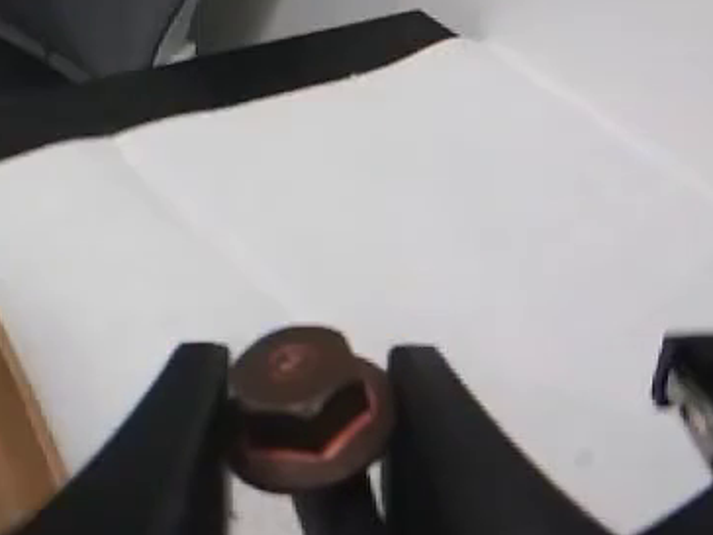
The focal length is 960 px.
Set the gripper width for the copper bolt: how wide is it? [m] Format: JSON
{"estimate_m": 0.016}
